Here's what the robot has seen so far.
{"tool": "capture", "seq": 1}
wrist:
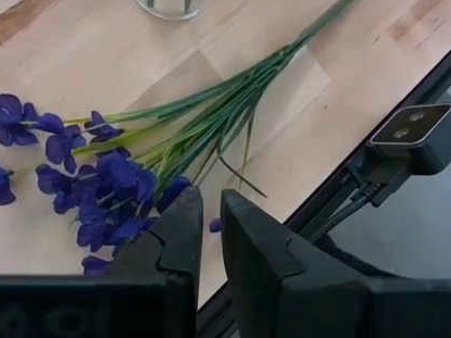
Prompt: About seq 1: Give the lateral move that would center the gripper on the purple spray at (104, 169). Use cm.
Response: left 5 centimetres

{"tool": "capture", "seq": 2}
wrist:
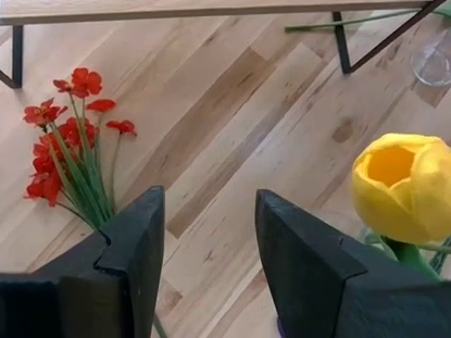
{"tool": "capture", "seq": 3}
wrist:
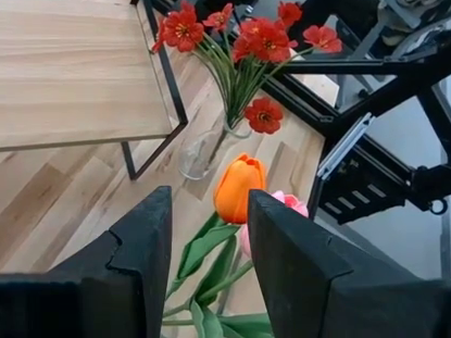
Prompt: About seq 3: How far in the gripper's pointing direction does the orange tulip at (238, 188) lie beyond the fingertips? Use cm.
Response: roughly 10 centimetres

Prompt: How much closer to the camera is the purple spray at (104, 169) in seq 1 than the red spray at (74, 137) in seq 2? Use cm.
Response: 20 centimetres

